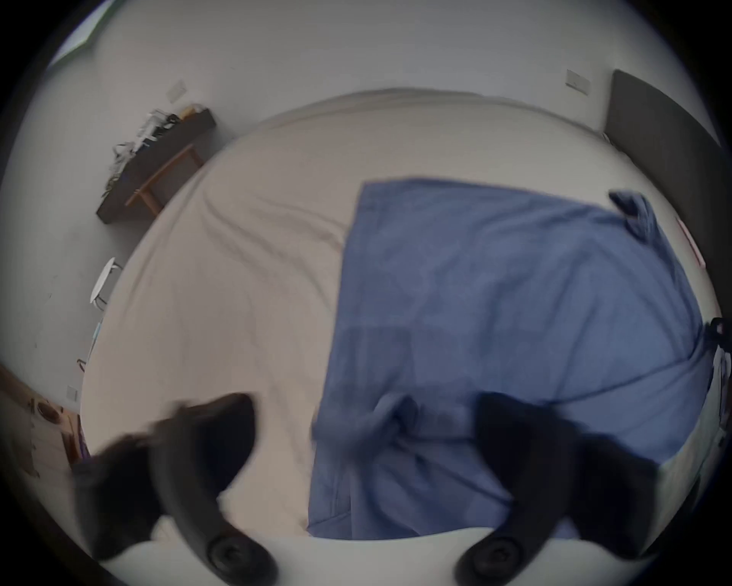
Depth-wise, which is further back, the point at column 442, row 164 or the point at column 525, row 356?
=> The point at column 442, row 164.
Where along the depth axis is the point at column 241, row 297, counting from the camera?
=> 20.7 cm.
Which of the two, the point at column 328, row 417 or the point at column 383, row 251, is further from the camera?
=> The point at column 383, row 251.
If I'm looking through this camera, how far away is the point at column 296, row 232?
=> 24.2 cm.
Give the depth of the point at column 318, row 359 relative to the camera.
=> 16.1 cm.
